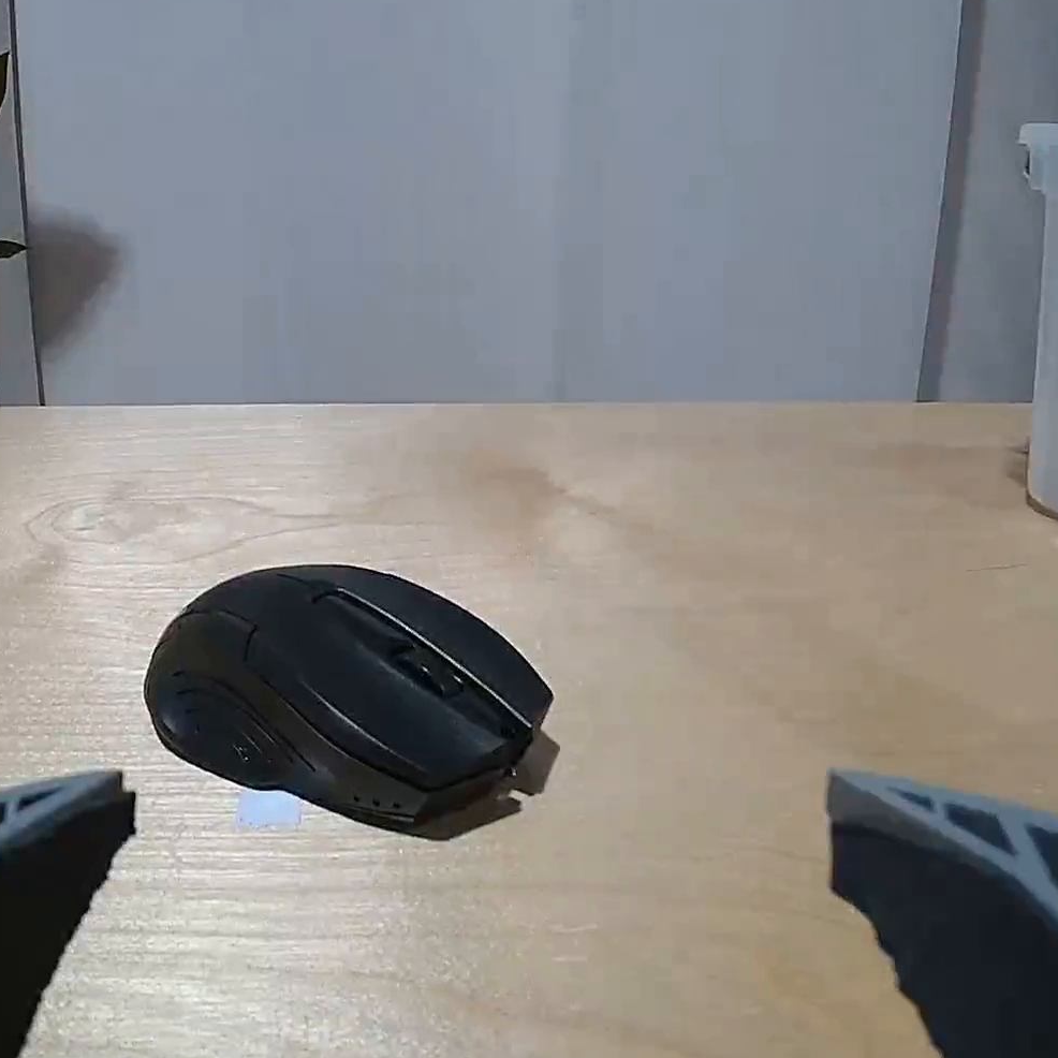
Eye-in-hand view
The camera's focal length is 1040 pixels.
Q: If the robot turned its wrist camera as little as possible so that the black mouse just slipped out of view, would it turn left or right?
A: Right.
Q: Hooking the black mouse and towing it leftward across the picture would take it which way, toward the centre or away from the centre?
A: Away from the centre.
